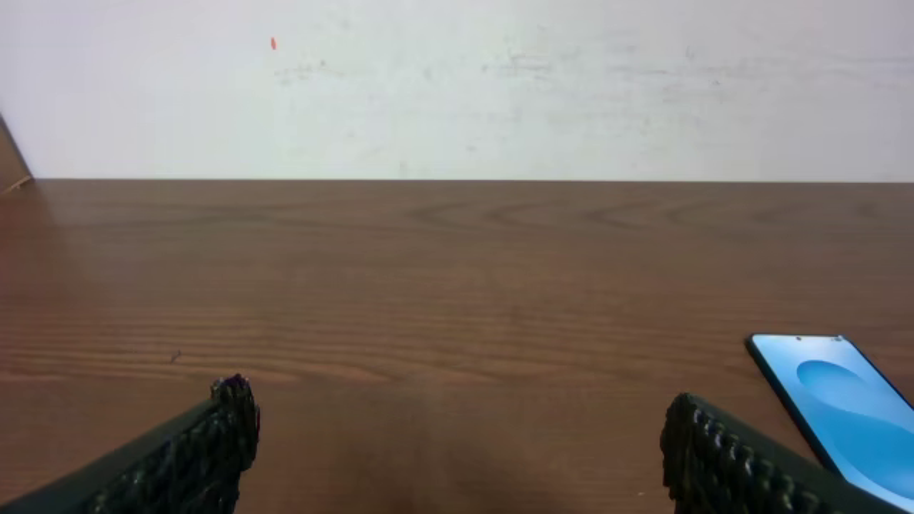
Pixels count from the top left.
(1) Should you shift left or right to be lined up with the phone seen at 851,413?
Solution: Right
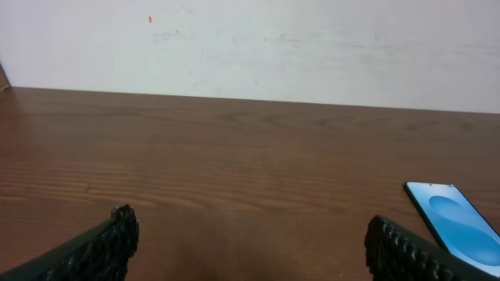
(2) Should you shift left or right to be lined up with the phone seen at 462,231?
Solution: Right
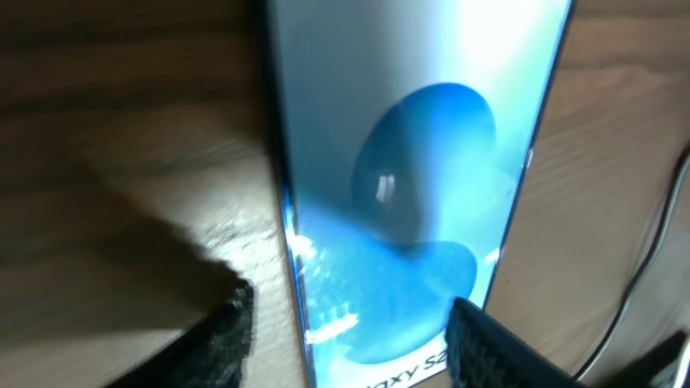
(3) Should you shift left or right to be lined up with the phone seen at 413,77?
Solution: Right
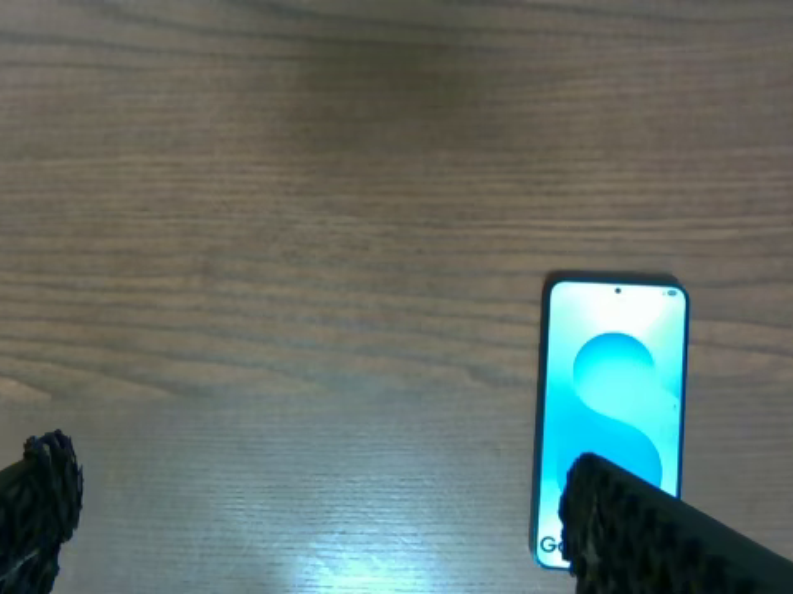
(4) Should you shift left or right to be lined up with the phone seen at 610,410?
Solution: Right
